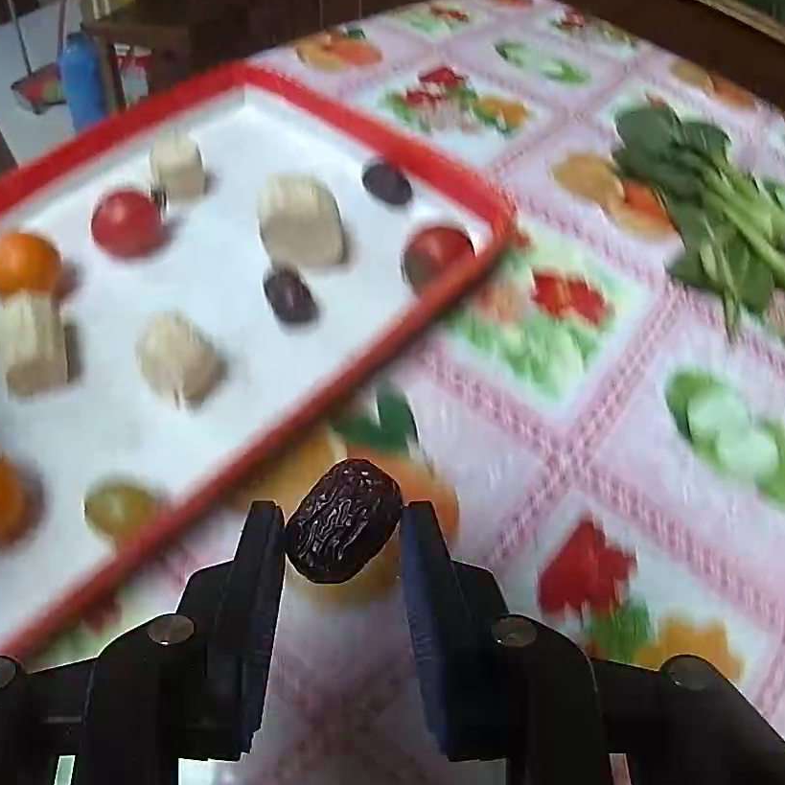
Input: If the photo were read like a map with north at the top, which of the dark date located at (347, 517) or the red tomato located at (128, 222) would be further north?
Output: the red tomato
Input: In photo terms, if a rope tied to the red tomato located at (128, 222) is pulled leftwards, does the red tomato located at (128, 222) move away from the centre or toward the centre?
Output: away from the centre
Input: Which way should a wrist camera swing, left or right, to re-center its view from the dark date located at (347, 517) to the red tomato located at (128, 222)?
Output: left
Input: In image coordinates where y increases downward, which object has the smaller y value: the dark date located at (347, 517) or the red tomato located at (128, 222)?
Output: the red tomato
